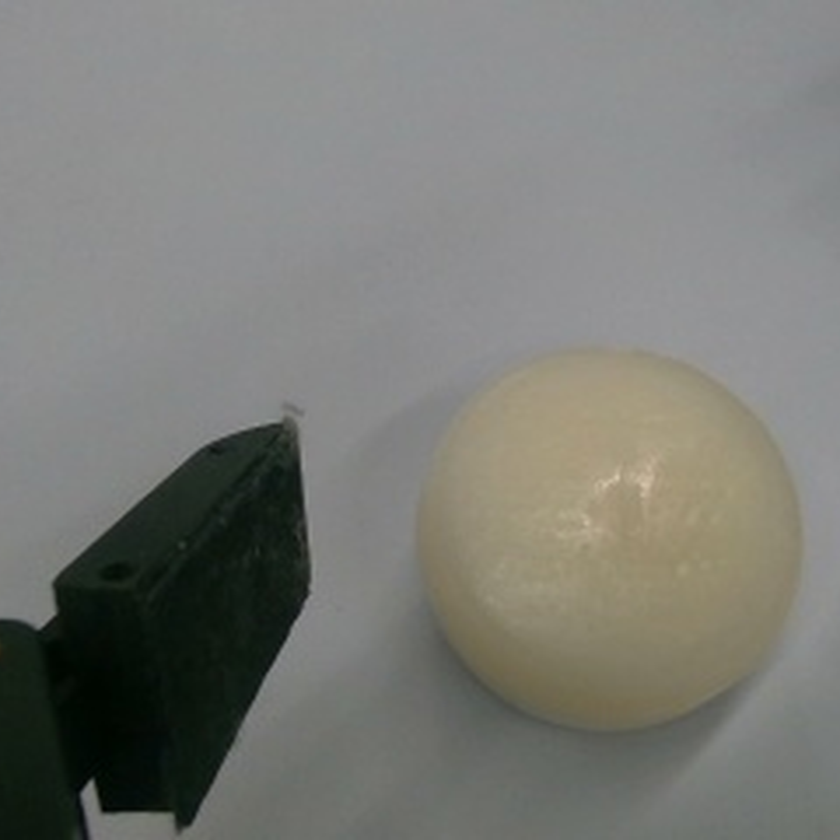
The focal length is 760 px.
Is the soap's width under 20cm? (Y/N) Y
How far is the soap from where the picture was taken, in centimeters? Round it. 12cm
